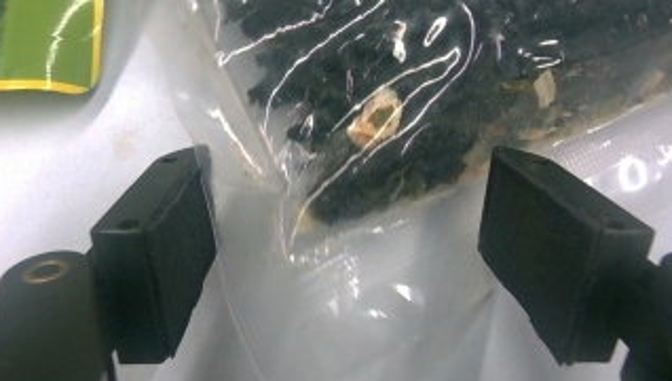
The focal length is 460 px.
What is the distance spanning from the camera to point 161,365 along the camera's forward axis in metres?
0.091

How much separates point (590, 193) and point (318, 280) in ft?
0.167

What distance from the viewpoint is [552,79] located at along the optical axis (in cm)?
11.0

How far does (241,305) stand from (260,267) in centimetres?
1.0

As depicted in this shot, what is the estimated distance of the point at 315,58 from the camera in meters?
0.103

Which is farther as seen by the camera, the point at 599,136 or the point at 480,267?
the point at 599,136

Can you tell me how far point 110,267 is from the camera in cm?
6.7

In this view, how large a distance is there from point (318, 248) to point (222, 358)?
1.18 inches

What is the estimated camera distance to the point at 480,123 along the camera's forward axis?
107mm

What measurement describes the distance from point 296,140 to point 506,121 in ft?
0.162

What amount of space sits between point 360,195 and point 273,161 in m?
0.020

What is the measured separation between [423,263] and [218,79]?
62 millimetres

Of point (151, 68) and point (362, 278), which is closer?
point (362, 278)

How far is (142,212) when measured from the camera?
7.1cm

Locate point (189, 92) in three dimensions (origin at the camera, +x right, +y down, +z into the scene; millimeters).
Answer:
(-38, -26, 119)

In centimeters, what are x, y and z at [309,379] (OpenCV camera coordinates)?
(-0.5, 3.8, 9.1)

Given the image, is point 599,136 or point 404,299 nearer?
point 404,299

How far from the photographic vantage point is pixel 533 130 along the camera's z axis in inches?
4.36

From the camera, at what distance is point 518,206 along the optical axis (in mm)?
85

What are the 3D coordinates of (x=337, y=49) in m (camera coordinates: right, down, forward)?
(0.000, -0.032, 0.104)

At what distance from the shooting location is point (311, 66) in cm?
10.3
